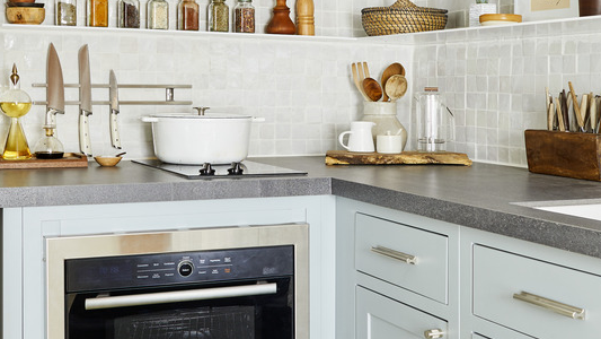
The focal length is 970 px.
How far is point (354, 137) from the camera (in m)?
3.346
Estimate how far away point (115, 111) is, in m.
3.021
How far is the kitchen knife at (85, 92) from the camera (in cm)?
301.2
